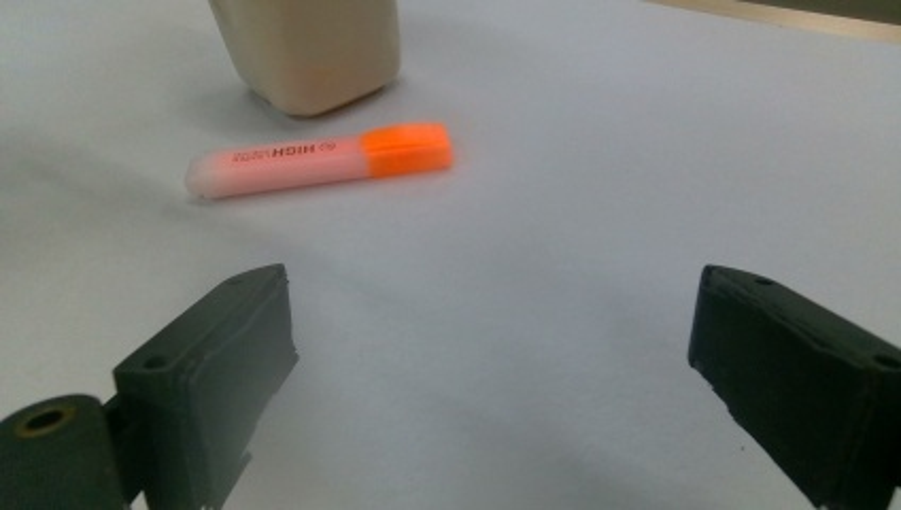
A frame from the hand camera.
(1) Actual length of the highlighter at (319, 162), please. (Unit: cm) Round it. Digits only.
Solution: 12
(2) In this picture, how far from the camera is the cup at (309, 54)? (Unit: cm) Round it. Digits only.
Solution: 23
